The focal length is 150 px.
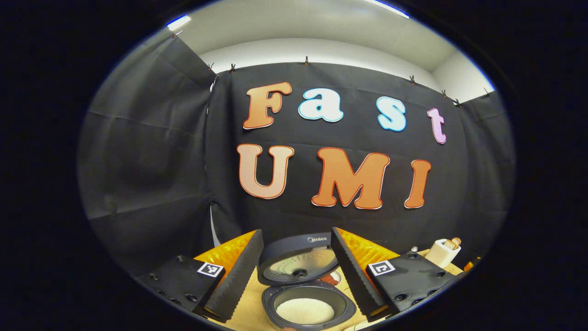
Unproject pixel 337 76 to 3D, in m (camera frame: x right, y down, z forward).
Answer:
(0.265, -0.628, 0.691)

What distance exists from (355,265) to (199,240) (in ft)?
3.041

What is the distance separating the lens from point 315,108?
694mm

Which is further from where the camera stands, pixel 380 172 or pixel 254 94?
pixel 254 94

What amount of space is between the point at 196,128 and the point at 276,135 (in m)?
0.491

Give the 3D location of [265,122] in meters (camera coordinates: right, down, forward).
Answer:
(-0.150, -0.276, 0.729)

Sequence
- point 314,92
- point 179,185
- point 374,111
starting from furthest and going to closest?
point 314,92 → point 374,111 → point 179,185

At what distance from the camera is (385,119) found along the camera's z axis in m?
0.628

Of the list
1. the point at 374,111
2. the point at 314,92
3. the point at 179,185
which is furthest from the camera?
the point at 314,92

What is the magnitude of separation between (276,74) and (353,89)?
0.482 m

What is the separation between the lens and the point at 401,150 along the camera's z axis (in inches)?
23.91

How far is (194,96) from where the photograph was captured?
632 mm

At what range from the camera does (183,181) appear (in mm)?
603

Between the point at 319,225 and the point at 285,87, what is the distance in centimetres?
86.4

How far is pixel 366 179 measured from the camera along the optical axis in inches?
24.87

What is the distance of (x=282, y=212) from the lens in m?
0.717

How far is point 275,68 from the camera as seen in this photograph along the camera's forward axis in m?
0.751

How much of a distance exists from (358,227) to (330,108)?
2.314 feet

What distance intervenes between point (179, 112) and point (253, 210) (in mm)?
743

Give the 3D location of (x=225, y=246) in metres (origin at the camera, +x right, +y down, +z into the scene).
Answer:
(-0.060, 0.077, 0.102)

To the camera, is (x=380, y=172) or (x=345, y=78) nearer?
(x=380, y=172)

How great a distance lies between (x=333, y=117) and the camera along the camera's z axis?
2.221 feet

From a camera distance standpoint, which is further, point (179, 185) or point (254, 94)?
point (254, 94)
